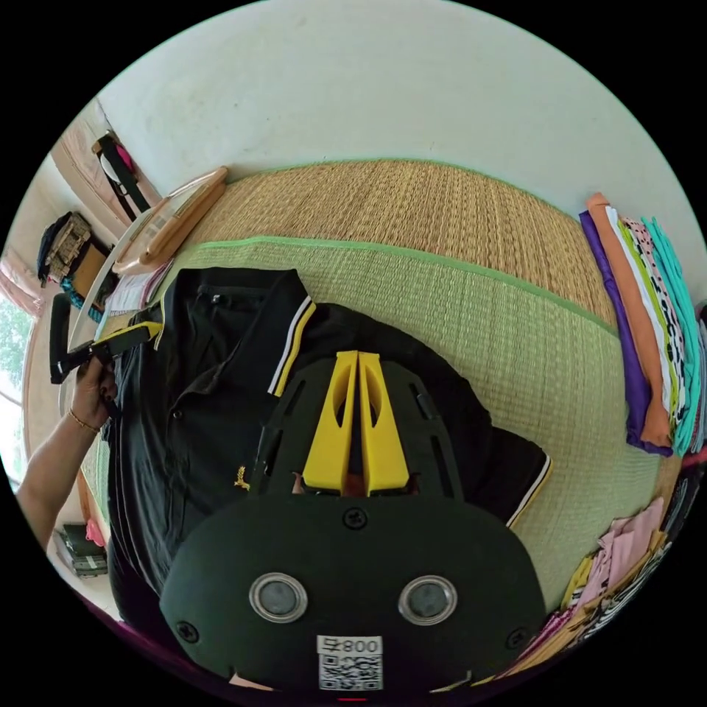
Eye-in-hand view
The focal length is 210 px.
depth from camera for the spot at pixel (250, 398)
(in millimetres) 175 mm
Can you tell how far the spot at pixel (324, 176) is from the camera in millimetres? 282 mm
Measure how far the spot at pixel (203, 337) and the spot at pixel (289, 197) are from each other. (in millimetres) 267 mm
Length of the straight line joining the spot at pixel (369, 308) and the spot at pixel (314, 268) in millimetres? 84 mm
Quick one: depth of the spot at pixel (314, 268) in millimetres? 217 mm
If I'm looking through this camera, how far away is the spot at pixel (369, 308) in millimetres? 193 mm
